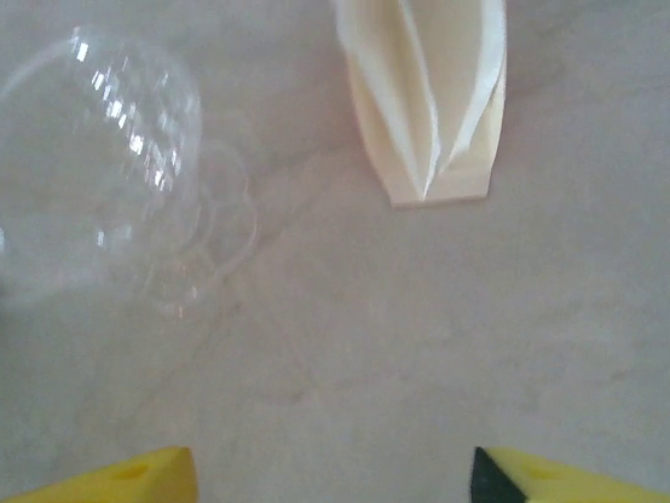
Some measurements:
> Left/right offset of the cream packet near [429, 98] with respect to the end effector? Tell me briefly.
Just about 1.5 inches to the right.
> Gripper vs the cream packet near [429, 98] in the camera picture: move up or move down to point straight at it? Answer in a sentence.
Shift up.
